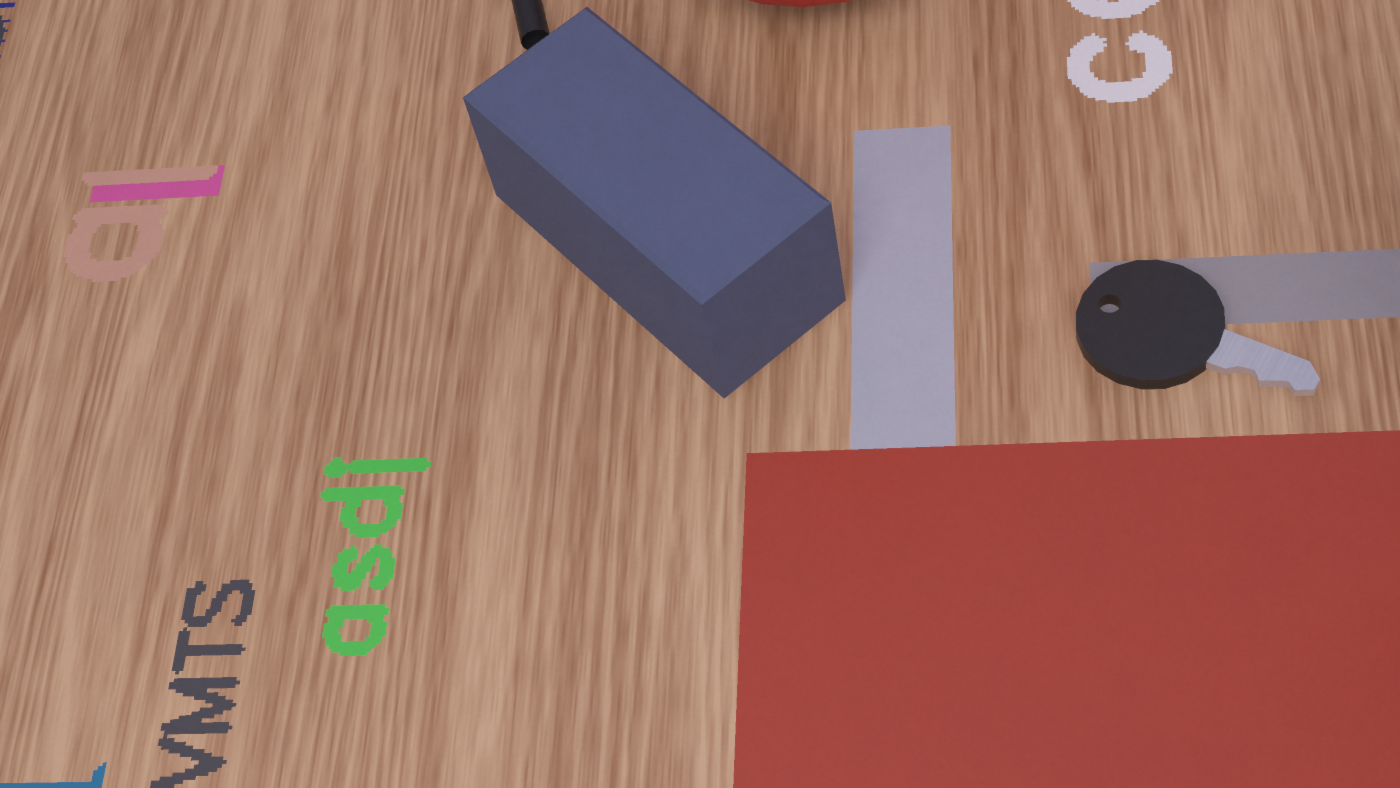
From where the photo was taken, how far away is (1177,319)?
420 mm

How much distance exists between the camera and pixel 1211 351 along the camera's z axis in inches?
16.34

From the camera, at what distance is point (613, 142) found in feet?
1.39

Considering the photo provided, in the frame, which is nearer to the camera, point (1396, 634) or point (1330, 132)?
point (1396, 634)

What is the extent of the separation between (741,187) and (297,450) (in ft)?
0.32

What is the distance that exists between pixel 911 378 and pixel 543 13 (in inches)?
4.60

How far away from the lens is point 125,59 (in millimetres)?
496

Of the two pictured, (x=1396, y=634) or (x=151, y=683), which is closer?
(x=1396, y=634)

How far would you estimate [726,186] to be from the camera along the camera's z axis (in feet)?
1.36

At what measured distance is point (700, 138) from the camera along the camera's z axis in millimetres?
421

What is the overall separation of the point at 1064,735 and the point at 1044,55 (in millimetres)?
146

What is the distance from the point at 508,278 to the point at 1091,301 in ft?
0.36

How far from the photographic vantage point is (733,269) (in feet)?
1.32

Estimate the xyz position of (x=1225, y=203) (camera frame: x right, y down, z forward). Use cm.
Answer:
(9.7, -3.5, 43.6)

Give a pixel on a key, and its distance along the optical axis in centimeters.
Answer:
(1173, 332), 41.8 centimeters

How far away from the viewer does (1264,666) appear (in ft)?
1.26

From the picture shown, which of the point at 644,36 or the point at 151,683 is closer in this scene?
the point at 151,683

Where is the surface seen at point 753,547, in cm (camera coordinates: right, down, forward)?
(0.9, 2.7, 41.0)
